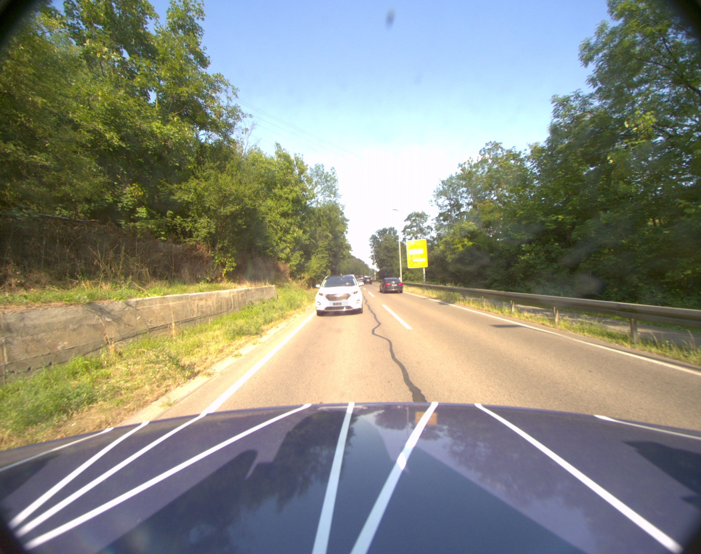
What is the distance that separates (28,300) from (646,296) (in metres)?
16.3

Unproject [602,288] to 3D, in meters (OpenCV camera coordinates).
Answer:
(11.22, 0.39, 11.01)

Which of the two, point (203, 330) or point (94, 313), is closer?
point (94, 313)

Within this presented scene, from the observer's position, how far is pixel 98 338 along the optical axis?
4.61m

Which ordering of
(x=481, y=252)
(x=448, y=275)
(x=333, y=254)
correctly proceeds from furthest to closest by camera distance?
(x=333, y=254) > (x=448, y=275) > (x=481, y=252)

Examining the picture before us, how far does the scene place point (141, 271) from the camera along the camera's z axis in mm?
8276

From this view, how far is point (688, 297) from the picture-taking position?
25.8ft

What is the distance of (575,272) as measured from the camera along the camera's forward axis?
39.1 ft

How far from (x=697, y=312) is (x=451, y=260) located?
49.5 ft

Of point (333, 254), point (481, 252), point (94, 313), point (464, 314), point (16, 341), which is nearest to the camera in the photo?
point (16, 341)

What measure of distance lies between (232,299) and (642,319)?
11.5 m

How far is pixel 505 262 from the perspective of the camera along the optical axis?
14813mm

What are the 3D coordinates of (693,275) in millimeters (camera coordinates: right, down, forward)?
(9897, -115, 7134)

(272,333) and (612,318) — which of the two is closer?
(612,318)

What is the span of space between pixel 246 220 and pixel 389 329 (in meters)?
9.67

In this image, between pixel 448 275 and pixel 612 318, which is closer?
pixel 612 318

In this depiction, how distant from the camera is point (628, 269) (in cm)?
833

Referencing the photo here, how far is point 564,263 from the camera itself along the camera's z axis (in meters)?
11.9

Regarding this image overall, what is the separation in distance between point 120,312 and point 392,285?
52.1ft

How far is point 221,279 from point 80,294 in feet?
19.9

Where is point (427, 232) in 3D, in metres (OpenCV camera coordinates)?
(16.80, -10.50, 54.60)

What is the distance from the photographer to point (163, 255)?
9.18 m

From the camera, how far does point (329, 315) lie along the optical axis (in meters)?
11.0
